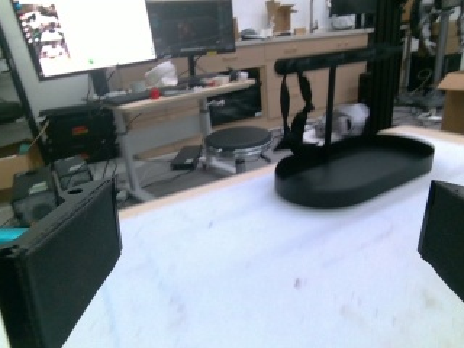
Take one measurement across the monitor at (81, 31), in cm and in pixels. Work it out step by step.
Physical size ≈ 57.7 cm
Edges: (25, 40), (147, 21)
Size in the image = √((147 - 25)² + (40 - 21)²) = 123 px
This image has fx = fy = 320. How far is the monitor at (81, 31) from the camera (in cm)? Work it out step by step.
Distance = focal length × physical size / size in the image = 320 × 57.7 / 123 = 150.1 cm
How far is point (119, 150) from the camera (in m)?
2.70
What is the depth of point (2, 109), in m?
2.36
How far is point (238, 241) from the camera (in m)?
0.39
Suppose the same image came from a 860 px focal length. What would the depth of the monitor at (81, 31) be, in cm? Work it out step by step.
Distance = focal length × physical size / size in the image = 860 × 57.7 / 123 = 403.4 cm
